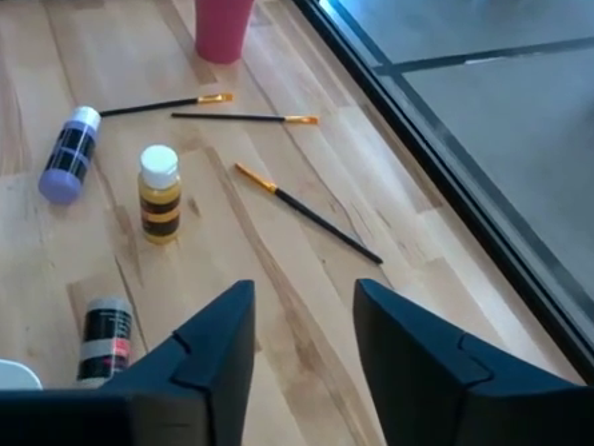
If a zoomed-in crop is centered on the yellow bottle at (158,175) and I want it on the dark-handled paintbrush at (297,119) instead, which way do I slide the crop, left or right?
(a) left (b) right
(b)
After a quarter turn counterclockwise, is the dark-handled paintbrush at (297,119) below or above the yellow bottle at (158,175)?
(a) above (b) below
(a)
Would the yellow bottle at (158,175) need a longer hook than the dark-handled paintbrush at (297,119) to pull it in to the camera?
(a) no (b) yes
(a)
With y measured upward from the image's bottom edge, is the y of the thin black paintbrush at (270,186) greater than the y of the dark-handled paintbrush at (297,119)?
(a) no (b) yes
(a)
Which statement about distance from the camera is false: the dark-handled paintbrush at (297,119) is nearer or the yellow bottle at (158,175) is nearer?
(a) the dark-handled paintbrush is nearer (b) the yellow bottle is nearer
(a)
